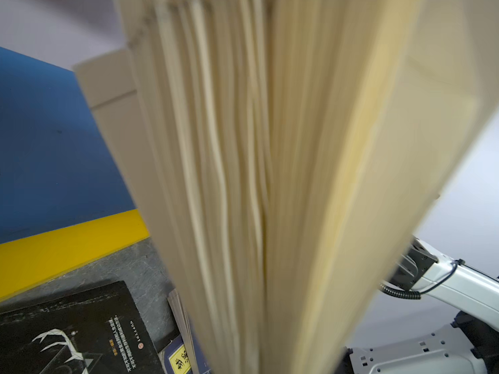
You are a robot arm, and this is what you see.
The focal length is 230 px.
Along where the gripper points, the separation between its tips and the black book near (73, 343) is 8.5 centimeters.
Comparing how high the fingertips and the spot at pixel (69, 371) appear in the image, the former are higher.
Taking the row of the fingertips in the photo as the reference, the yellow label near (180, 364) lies below it.
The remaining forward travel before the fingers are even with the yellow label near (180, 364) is 11.3 centimeters.
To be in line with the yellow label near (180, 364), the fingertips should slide 9.6 centimeters left.
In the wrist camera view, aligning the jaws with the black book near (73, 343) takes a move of 18.7 centimeters left and 15.6 centimeters down.
